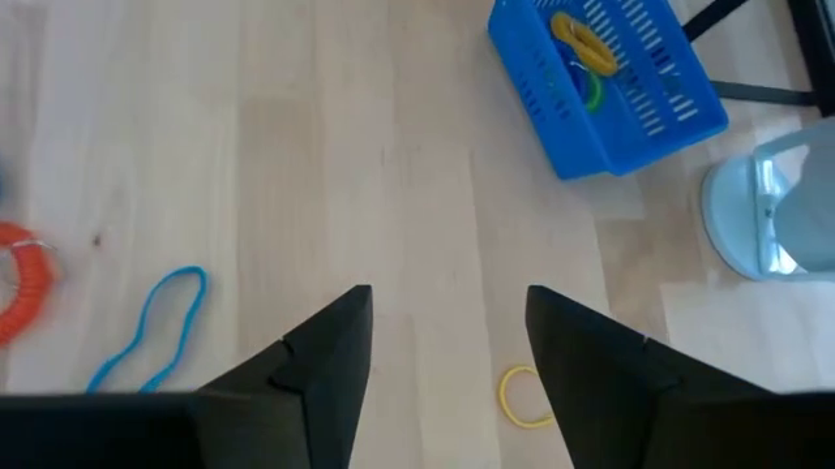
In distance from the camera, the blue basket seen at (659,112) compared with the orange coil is farther.
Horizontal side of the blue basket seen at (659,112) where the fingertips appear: left
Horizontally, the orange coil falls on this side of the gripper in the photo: left
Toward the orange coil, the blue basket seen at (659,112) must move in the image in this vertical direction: down.
